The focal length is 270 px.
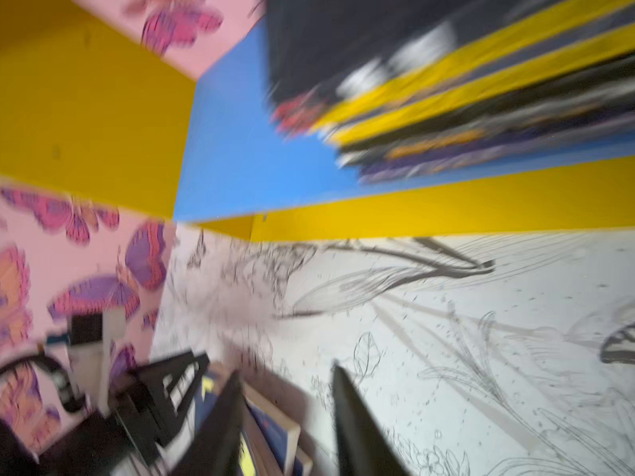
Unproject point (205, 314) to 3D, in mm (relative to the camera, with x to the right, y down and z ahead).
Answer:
(-218, 138, 497)

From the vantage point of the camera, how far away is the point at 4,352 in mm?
456

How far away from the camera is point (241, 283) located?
1.467 feet

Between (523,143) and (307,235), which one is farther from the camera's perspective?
(307,235)

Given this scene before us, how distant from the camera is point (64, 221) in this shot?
520 mm

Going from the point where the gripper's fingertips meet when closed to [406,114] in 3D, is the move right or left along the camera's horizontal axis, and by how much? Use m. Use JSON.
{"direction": "right", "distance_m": 0.049}

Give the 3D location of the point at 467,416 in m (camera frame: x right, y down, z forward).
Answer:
(0.120, 0.136, 0.238)

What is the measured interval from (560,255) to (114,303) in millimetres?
785

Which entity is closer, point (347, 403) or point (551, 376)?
point (347, 403)

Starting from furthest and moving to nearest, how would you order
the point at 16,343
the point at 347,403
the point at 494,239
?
the point at 16,343 → the point at 494,239 → the point at 347,403

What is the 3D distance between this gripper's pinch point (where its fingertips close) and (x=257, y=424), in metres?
0.281

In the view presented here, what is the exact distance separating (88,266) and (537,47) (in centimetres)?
76.4

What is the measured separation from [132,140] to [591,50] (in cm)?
37.1

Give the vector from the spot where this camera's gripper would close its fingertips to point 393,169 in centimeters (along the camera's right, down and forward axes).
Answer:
(5.1, -8.1, 4.9)

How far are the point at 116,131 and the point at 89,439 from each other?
11.41 inches

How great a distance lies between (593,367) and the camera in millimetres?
204

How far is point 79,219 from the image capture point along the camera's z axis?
21.29 inches

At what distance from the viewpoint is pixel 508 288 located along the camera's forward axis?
0.782ft

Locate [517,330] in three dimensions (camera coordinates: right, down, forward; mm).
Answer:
(153, 67, 230)

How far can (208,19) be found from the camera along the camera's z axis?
0.408 m

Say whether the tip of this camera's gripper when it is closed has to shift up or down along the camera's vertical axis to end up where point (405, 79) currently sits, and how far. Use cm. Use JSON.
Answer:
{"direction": "up", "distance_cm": 9.8}

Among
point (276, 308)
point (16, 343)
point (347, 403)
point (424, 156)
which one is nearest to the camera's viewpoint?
point (347, 403)

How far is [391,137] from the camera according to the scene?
0.422 feet

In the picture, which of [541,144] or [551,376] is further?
[551,376]

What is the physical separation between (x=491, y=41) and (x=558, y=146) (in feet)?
0.190

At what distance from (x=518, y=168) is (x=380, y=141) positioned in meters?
0.061

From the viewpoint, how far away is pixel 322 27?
8.9cm
